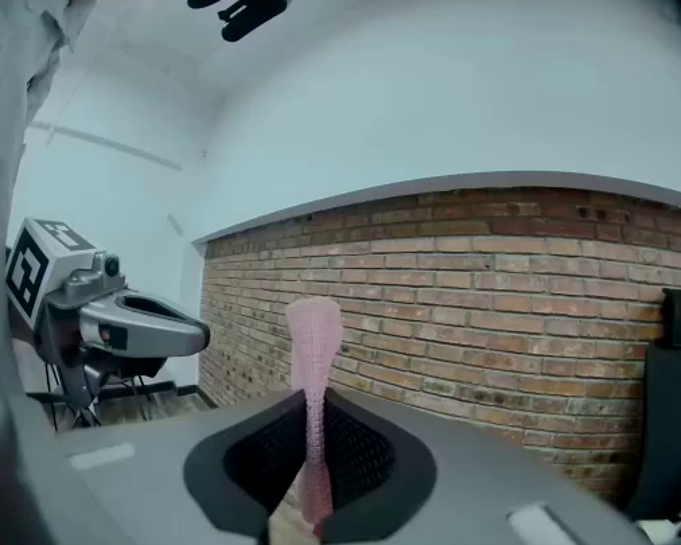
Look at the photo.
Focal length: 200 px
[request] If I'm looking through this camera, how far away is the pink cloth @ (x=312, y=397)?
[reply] 3.6 inches
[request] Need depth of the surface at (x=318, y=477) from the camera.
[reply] 3.3 inches
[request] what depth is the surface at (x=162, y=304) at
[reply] 6.2 inches
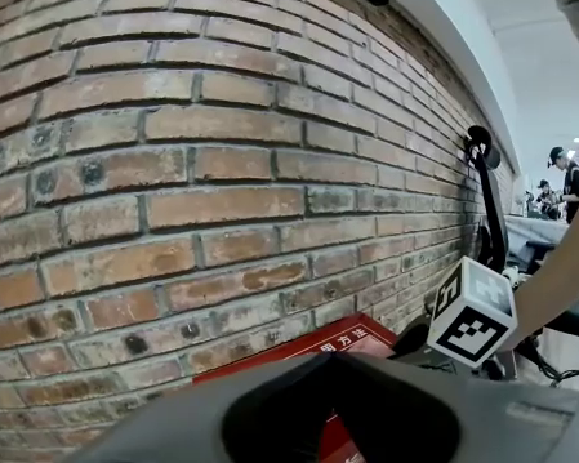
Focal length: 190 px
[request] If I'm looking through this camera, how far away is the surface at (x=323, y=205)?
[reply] 13.9 inches
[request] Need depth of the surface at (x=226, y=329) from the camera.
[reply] 11.5 inches
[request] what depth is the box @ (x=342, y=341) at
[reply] 12.1 inches
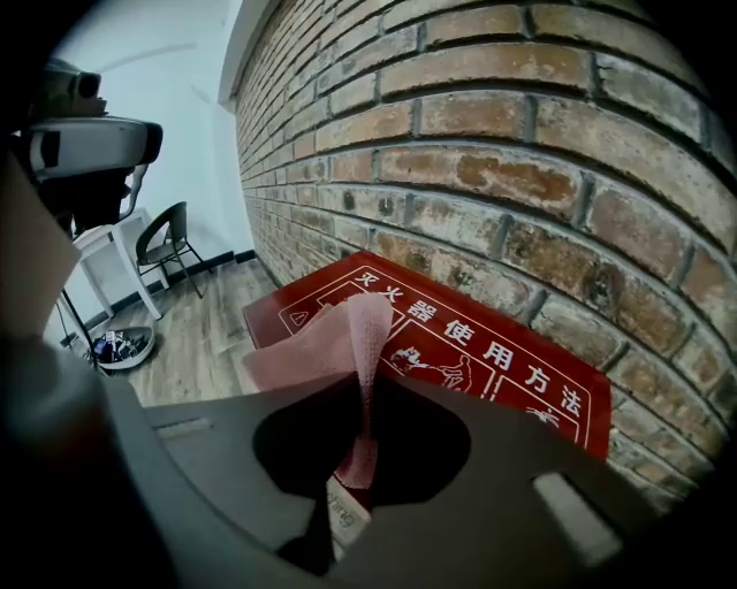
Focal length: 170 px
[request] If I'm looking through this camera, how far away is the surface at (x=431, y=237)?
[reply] 8.1 inches
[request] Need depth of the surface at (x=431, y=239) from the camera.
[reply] 8.1 inches
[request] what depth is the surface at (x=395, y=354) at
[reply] 5.0 inches
